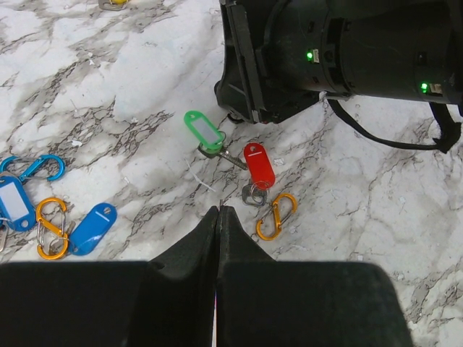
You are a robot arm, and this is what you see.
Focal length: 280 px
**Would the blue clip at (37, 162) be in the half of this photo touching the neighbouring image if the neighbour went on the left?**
yes

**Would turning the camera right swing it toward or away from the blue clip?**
away from

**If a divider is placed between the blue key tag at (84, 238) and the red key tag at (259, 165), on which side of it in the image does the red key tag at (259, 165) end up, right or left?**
right

